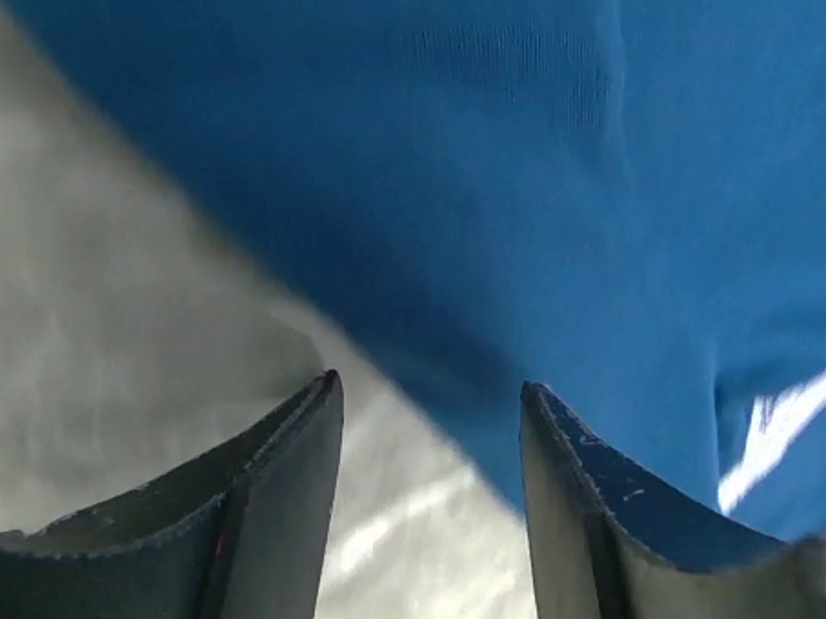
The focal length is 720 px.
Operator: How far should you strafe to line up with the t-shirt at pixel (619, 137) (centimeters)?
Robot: About 4.2 cm to the right.
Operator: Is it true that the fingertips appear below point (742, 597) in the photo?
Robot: No.
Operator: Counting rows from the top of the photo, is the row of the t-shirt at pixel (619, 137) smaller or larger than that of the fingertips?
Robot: The row number is smaller for the t-shirt at pixel (619, 137).
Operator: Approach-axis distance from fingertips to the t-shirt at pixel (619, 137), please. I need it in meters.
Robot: Approximately 0.052 m.
